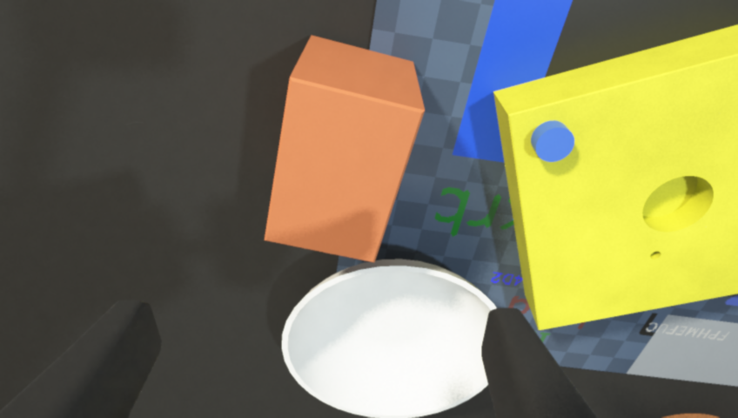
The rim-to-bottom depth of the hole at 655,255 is 3 millimetres.
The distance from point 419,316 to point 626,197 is 129 millimetres.
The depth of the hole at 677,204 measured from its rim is 12 millimetres.
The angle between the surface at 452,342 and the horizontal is 39°.
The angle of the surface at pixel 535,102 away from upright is 1°.
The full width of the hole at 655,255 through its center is 5 millimetres.
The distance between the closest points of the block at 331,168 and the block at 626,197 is 38 millimetres.
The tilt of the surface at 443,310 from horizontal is 3°.
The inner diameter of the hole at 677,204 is 29 millimetres.
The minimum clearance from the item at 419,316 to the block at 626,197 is 17 millimetres.
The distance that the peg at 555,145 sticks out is 7 millimetres.
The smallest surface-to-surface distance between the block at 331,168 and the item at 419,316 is 23 millimetres.
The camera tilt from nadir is 33°.
